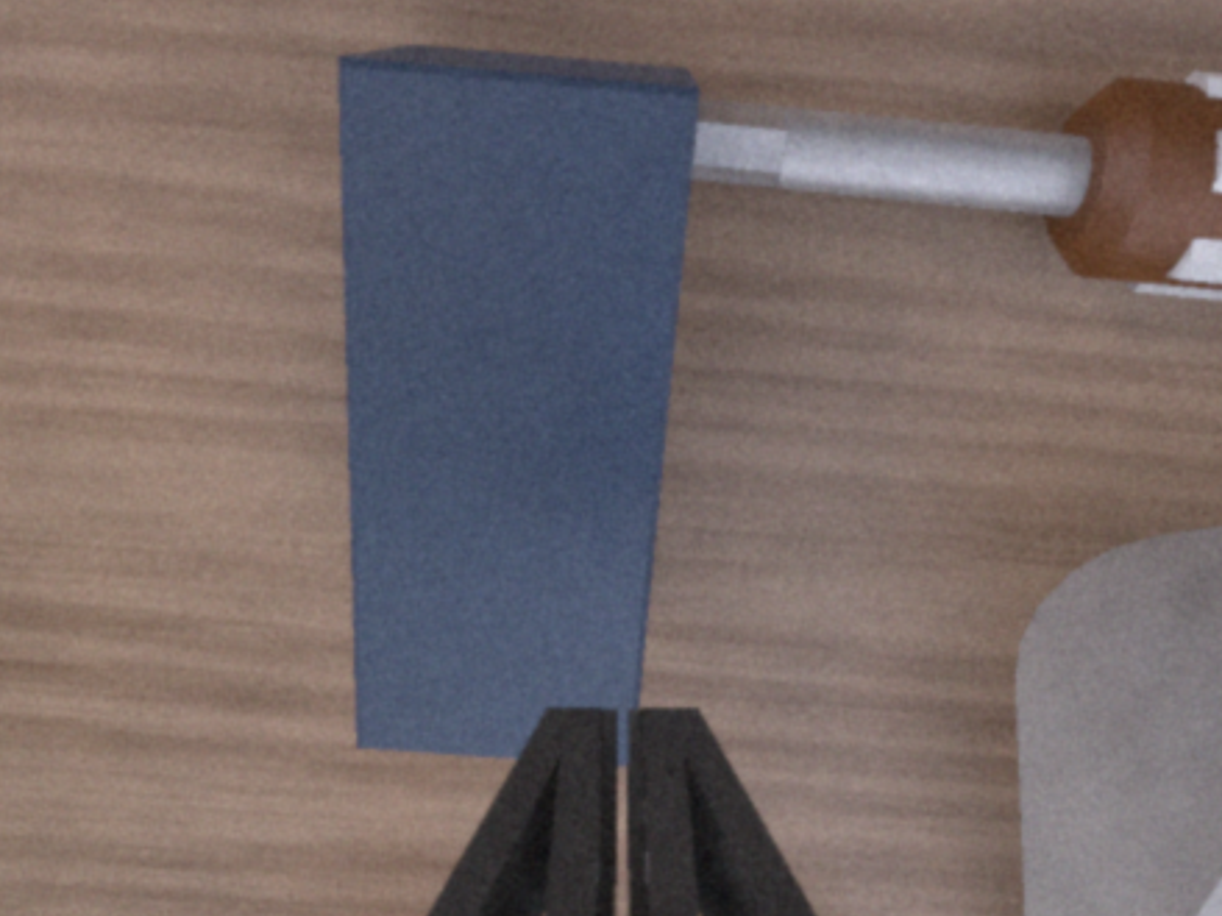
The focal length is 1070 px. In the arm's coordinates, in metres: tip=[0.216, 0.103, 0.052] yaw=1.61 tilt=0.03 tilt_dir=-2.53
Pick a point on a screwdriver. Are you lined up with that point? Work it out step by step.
Screwdriver: at (1203, 187)
Going straight down, the gripper lands at: (626, 615)
Offset right in the picture ≈ 0.058 m
Offset up in the picture ≈ 0.044 m
Picture right, in the arm's axes = (cos(yaw), sin(yaw)) = (cos(1.61), sin(1.61)) = (-0.039, 0.999)
Picture up, in the arm's axes = (-sin(yaw), cos(yaw)) = (-0.999, -0.039)
Move = offset right × picture right + offset up × picture up = 0.058 × (-0.039, 0.999) + 0.044 × (-0.999, -0.039) = (-0.046, 0.056) m
Goal = tip + move = (0.216, 0.103) + (-0.046, 0.056) = (0.170, 0.159) m
Distance to move = √((-0.046)² + 0.056²) = 0.072 m
Lined up (within 0.02 m)? 0.072 ≥ 0.02, so no
